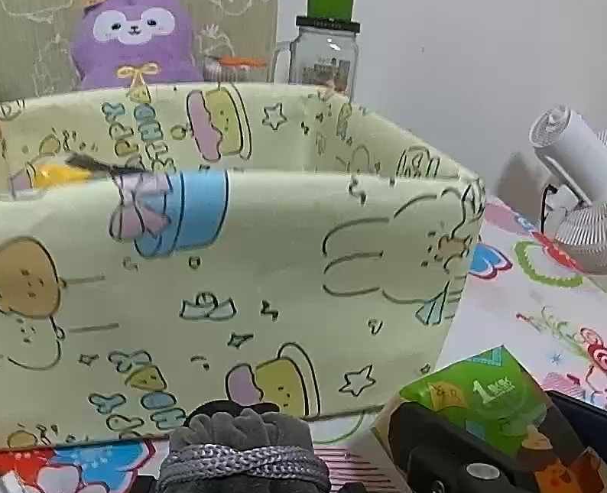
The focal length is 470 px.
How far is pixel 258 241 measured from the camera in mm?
121

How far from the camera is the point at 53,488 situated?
0.128 metres

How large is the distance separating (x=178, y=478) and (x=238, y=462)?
0.013 m

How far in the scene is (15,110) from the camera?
0.207 metres

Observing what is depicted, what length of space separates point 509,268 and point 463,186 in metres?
0.204

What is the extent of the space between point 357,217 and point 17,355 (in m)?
0.102

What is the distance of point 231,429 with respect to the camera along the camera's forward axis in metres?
0.096

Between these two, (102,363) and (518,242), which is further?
(518,242)

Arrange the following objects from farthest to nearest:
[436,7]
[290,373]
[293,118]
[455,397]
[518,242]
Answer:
[436,7], [518,242], [293,118], [290,373], [455,397]

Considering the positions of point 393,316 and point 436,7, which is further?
point 436,7

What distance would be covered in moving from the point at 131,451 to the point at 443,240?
0.127 m

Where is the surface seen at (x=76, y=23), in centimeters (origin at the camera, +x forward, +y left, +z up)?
(51.2, 27.2, 30.9)

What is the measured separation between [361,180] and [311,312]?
42 mm

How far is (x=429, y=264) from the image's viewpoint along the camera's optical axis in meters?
0.143

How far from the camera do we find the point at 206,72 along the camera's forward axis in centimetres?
53.7

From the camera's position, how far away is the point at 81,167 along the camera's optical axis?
0.514 feet

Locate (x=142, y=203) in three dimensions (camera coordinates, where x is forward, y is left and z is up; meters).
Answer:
(0.106, 0.037, 0.011)

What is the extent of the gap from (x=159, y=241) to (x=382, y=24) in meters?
0.643

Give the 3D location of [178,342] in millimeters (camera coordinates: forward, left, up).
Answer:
(129, 36, -27)

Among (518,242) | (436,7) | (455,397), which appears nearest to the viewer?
(455,397)

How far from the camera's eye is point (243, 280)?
4.96 inches

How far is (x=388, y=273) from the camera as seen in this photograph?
14.1 cm

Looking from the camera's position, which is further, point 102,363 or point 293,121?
point 293,121
